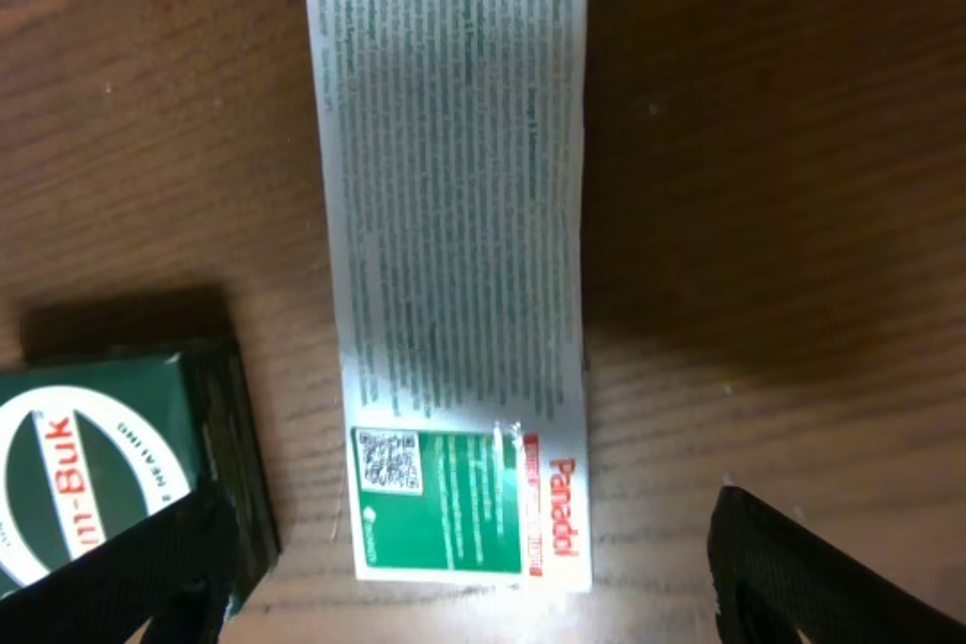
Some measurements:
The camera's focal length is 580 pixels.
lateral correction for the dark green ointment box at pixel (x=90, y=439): left
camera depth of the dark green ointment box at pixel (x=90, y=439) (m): 0.125
